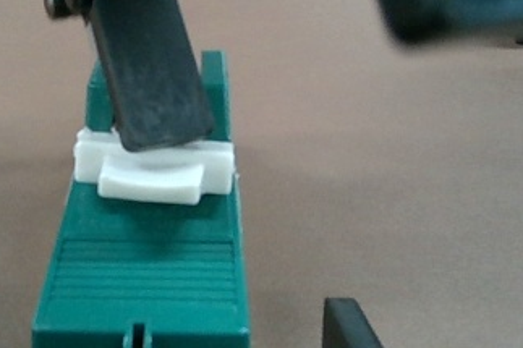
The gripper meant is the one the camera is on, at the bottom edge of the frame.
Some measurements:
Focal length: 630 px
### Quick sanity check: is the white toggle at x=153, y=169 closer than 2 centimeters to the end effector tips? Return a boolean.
false

